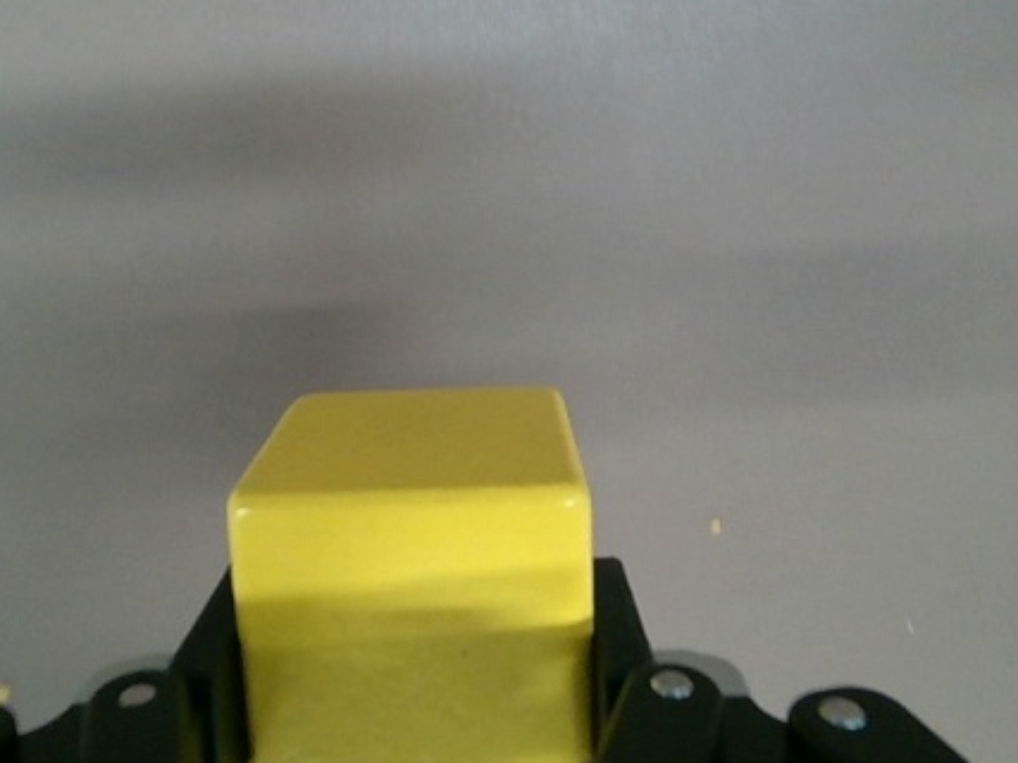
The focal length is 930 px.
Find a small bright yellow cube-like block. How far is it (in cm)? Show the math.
Pixel: (411, 530)
Opposite edges: (236, 608), (591, 598)
Size in the image = √((591 - 236)² + (608 - 598)²) = 355 px
Physical size ≈ 4.8 cm
Distance = focal length · physical size / size in the image = 930 · 4.8 / 355 = 12.6 cm
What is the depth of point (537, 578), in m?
0.123
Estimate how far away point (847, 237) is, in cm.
28.2
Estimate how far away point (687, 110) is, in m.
0.271
